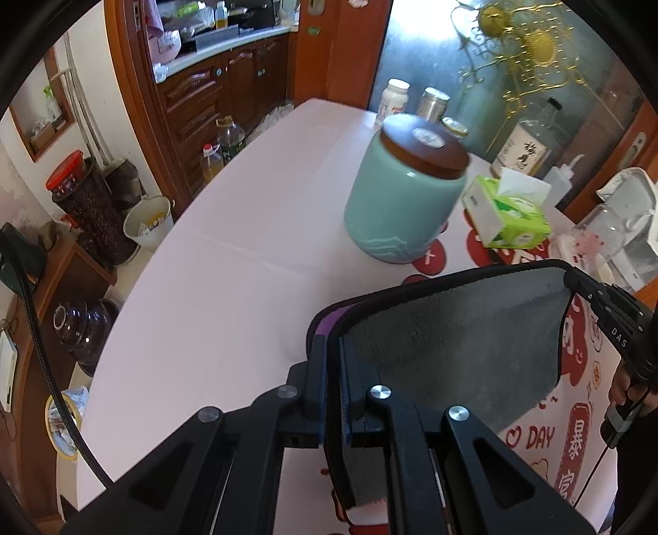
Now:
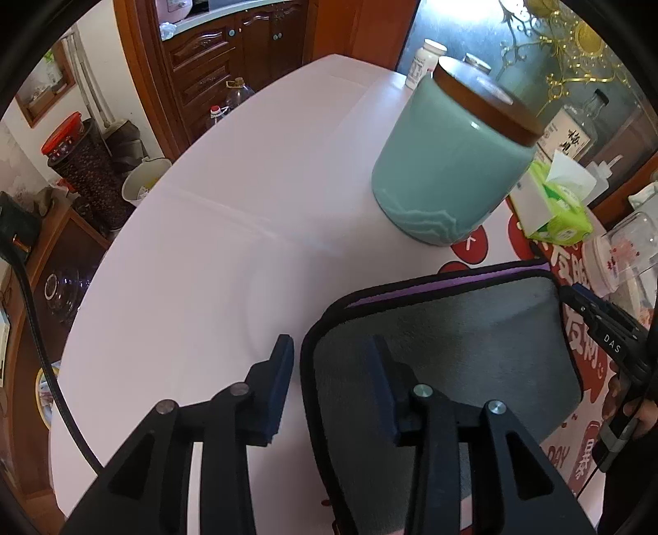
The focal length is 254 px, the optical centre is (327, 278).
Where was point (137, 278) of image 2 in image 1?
[167, 302]
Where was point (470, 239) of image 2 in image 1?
[428, 255]
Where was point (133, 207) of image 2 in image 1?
[134, 244]
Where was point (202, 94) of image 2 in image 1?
[194, 134]
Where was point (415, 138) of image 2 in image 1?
[369, 186]
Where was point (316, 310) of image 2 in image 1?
[307, 318]
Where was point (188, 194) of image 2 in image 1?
[202, 235]
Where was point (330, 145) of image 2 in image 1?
[311, 190]
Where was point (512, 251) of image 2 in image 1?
[470, 260]
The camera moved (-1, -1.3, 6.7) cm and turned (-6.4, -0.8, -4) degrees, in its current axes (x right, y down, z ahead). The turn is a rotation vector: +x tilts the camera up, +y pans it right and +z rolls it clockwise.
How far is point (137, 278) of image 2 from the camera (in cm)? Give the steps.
Same point in image 1: (167, 302)
Lens distortion: too large to triangulate
Depth by eye: about 17.2 cm
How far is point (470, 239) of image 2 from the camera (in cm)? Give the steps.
Same point in image 1: (428, 255)
Lens distortion: too large to triangulate
Depth by eye: about 22.6 cm
